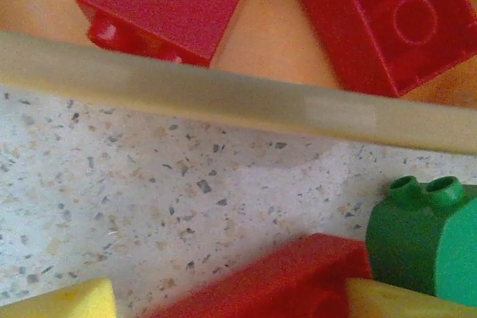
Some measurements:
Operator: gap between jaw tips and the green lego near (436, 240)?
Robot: The gap is 57 mm.
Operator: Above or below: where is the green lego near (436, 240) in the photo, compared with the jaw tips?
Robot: In the photo, the green lego near (436, 240) is above the jaw tips.
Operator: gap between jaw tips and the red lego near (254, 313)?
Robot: The gap is 12 mm.
